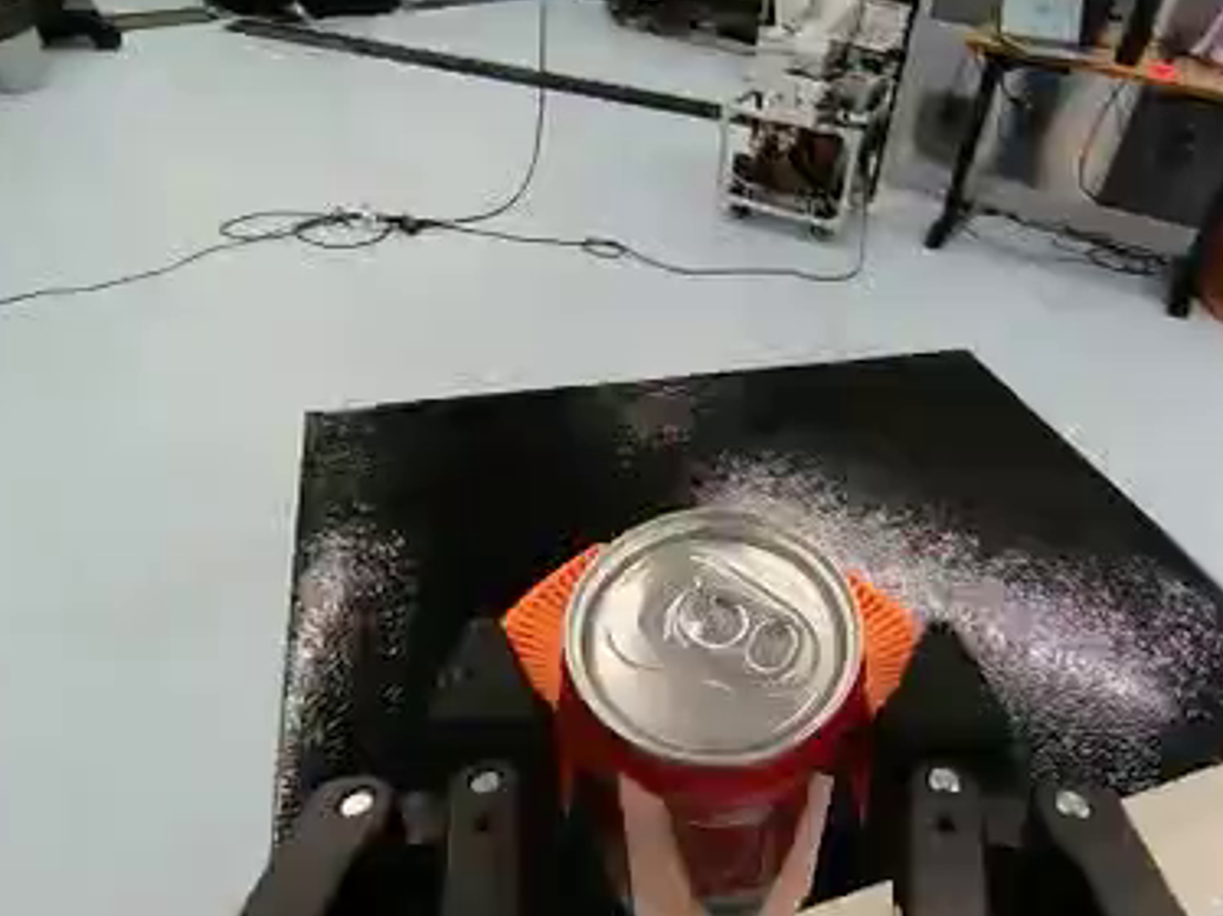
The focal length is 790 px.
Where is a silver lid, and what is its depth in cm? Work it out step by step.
Location: (707, 587)
Opposite edges: (564, 637), (861, 637)
Apparent size = 861 - 564 = 297 px
Actual size: about 6.0 cm
Distance = focal length * actual size / apparent size = 790 * 6.0 / 297 = 16.0 cm
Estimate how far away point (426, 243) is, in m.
2.511
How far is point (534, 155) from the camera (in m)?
3.282
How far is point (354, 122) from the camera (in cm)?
335.8
